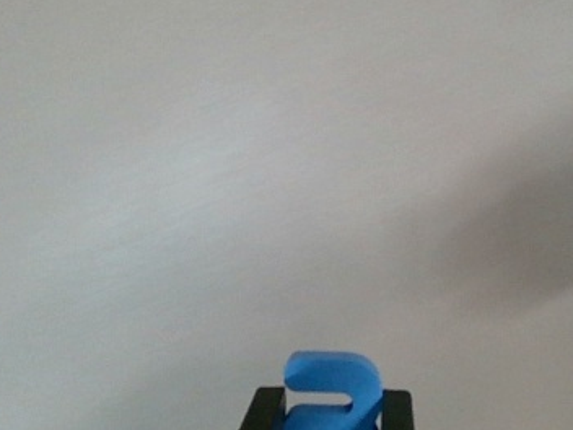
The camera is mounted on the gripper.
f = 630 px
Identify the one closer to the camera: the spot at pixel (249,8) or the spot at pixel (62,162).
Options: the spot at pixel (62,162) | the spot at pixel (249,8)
the spot at pixel (249,8)
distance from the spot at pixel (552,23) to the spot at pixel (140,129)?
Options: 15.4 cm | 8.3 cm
15.4 cm
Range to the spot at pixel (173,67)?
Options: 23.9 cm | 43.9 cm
23.9 cm
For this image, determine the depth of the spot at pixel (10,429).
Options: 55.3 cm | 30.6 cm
30.6 cm
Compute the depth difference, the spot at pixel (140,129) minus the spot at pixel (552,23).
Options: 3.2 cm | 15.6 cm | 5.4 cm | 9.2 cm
5.4 cm
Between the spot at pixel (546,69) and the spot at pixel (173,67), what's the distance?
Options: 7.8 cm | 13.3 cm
13.3 cm
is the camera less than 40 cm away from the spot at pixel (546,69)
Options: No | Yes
Yes
